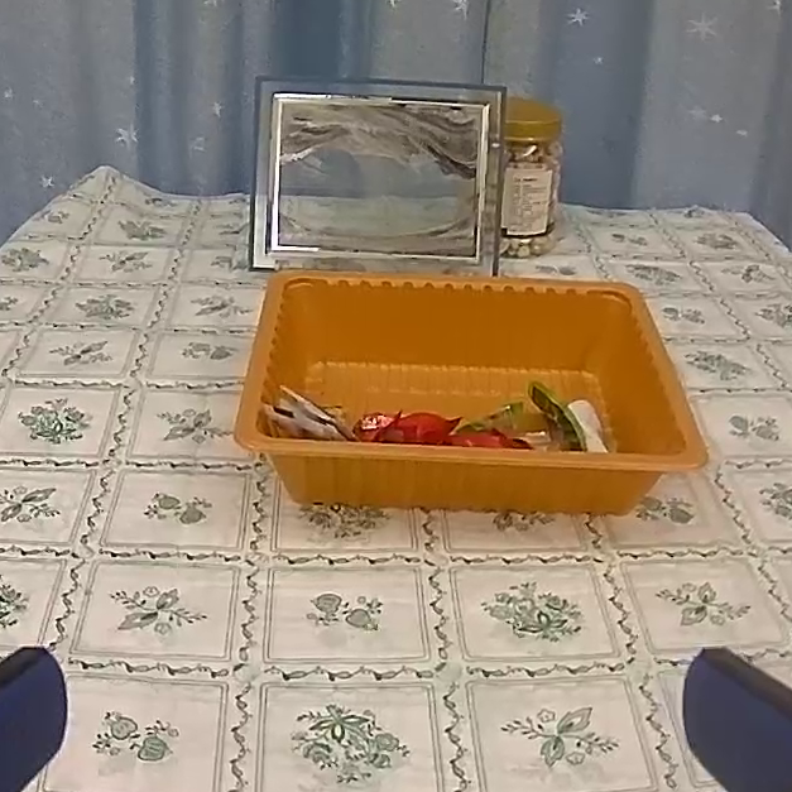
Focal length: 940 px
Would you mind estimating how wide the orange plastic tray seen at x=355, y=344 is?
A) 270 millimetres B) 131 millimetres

A

